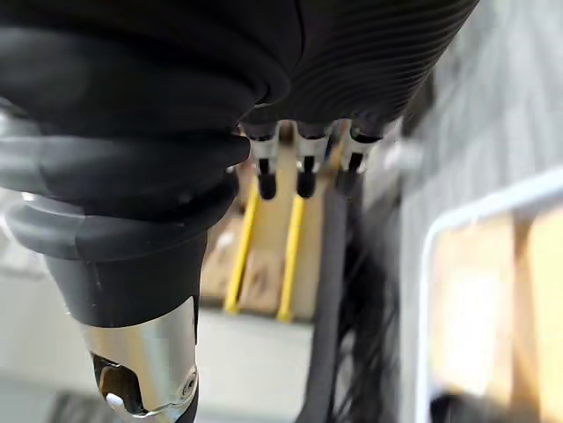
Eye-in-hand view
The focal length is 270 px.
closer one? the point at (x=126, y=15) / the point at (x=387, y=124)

point at (x=126, y=15)

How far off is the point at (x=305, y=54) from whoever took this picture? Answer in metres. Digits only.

0.060

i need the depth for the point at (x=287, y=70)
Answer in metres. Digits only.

0.062

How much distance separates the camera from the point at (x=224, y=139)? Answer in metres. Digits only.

0.064

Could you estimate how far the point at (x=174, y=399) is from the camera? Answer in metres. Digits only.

0.099

